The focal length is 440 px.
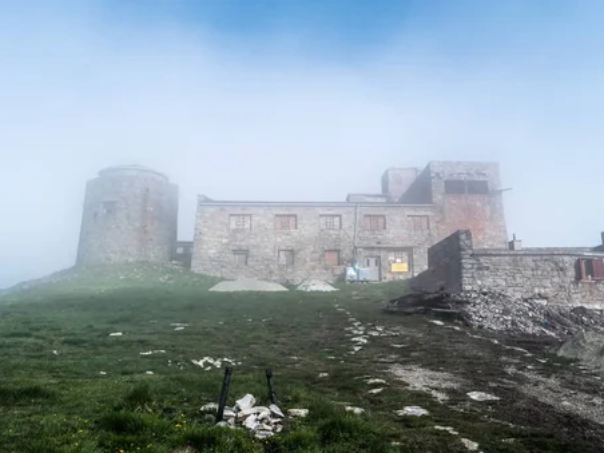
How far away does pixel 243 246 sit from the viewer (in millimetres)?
46416

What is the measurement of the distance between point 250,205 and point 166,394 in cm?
3980

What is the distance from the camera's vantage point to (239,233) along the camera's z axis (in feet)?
154

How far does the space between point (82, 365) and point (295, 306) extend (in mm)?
14213

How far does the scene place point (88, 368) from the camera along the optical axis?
1124cm

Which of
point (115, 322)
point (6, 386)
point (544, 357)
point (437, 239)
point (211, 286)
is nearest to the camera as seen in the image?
point (6, 386)

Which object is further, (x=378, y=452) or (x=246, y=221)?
(x=246, y=221)

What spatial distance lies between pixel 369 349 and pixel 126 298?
58.5 feet

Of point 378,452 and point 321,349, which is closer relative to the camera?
point 378,452

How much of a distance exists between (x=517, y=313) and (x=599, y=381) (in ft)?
32.8

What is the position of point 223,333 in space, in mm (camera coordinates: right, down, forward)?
(-3037, 4210, 17473)

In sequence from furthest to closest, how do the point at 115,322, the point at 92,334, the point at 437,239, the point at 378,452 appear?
the point at 437,239, the point at 115,322, the point at 92,334, the point at 378,452

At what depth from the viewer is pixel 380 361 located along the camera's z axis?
12786 mm

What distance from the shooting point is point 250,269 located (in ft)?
150

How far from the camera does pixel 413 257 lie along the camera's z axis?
149 ft

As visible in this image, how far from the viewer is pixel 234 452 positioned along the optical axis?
19.7 ft

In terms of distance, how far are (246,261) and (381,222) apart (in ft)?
49.0

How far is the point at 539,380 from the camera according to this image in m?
10.8

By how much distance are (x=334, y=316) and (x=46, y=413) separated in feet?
51.5

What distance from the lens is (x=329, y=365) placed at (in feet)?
40.5

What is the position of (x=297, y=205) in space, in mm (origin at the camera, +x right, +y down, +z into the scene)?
(-436, -2282, 47491)

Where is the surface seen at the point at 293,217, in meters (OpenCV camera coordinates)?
(-0.86, -0.98, 47.24)

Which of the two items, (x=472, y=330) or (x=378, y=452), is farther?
(x=472, y=330)
